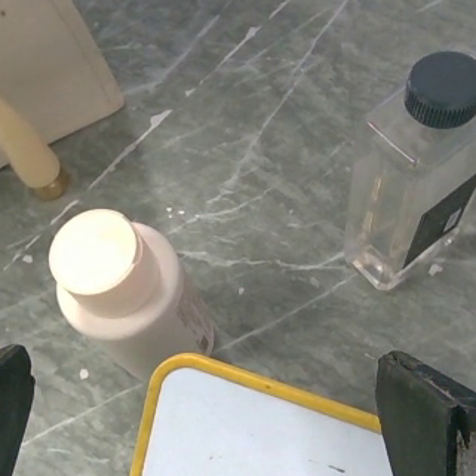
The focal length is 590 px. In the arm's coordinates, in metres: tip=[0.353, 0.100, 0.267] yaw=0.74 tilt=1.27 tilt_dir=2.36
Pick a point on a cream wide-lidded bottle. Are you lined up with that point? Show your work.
Cream wide-lidded bottle: pixel (128, 297)
Where the gripper would land if it went straight down: (261, 431)
Error right in the picture ~ -0.064 m
Error up in the picture ~ 0.065 m
Picture right, in the arm's axes = (cos(yaw), sin(yaw)) = (cos(0.74), sin(0.74)) = (0.738, 0.674)
Picture up, in the arm's axes = (-sin(yaw), cos(yaw)) = (-0.674, 0.738)
Move = error right * picture right + error up * picture up = -0.064 * (0.738, 0.674) + 0.065 * (-0.674, 0.738) = (-0.091, 0.005) m
Target = tip + move = (0.353, 0.100) + (-0.091, 0.005) = (0.262, 0.105) m
Distance to move = sqrt((-0.091)**2 + 0.005**2) = 0.091 m
Lined up (within 0.02 m)? 0.091 >= 0.02, so no
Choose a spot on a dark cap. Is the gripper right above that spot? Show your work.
Dark cap: pixel (447, 85)
Where the gripper would land if it went straight down: (261, 431)
Error right in the picture ~ 0.092 m
Error up in the picture ~ 0.147 m
Picture right, in the arm's axes = (cos(yaw), sin(yaw)) = (cos(0.74), sin(0.74)) = (0.738, 0.674)
Picture up, in the arm's axes = (-sin(yaw), cos(yaw)) = (-0.674, 0.738)
Move = error right * picture right + error up * picture up = 0.092 * (0.738, 0.674) + 0.147 * (-0.674, 0.738) = (-0.031, 0.170) m
Target = tip + move = (0.353, 0.100) + (-0.031, 0.170) = (0.322, 0.270) m
Distance to move = sqrt((-0.031)**2 + 0.170**2) = 0.173 m
Lined up (within 0.02 m)? 0.173 >= 0.02, so no
